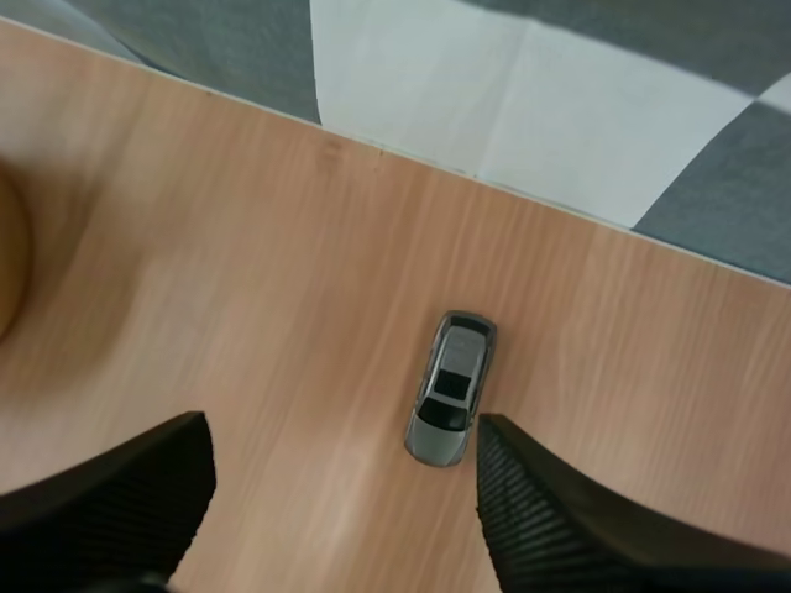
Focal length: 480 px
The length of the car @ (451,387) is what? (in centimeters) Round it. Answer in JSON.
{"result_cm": 7}

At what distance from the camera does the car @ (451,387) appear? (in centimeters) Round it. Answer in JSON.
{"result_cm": 20}

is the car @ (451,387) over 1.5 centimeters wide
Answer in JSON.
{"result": true}

